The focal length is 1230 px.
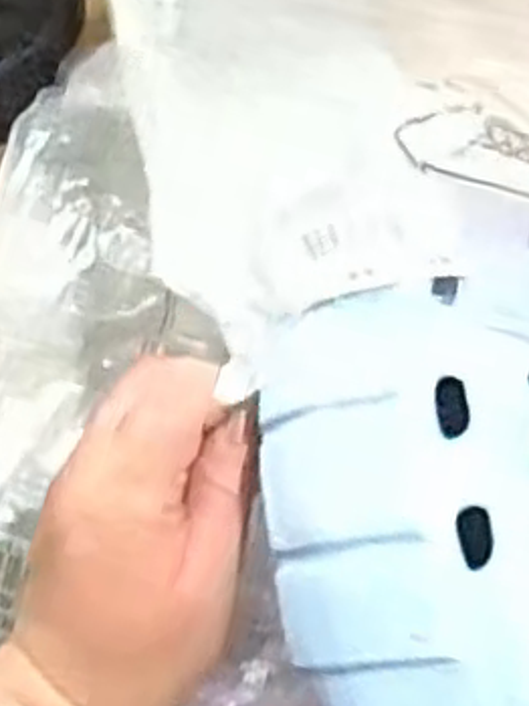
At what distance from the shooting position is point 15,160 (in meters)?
0.559

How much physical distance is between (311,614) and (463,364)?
8.5cm

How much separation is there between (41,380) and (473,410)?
0.741ft

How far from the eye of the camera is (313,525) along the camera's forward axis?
1.198ft

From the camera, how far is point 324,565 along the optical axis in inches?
14.28

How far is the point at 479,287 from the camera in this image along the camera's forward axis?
15.57 inches

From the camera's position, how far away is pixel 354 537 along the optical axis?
0.361 meters

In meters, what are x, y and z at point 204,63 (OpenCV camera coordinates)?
(-0.024, -0.118, 0.489)

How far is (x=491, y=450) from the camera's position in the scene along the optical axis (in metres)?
0.365

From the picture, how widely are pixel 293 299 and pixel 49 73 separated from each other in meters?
0.254

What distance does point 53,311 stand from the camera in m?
0.536

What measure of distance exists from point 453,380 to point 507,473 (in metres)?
0.030

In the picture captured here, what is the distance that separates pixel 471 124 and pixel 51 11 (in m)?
0.230

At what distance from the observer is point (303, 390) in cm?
37.6

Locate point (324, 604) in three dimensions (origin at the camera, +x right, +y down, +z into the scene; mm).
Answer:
(16, 71, 362)

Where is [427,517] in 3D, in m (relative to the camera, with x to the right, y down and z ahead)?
(0.045, 0.045, 0.359)

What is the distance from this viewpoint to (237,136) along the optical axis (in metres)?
0.474
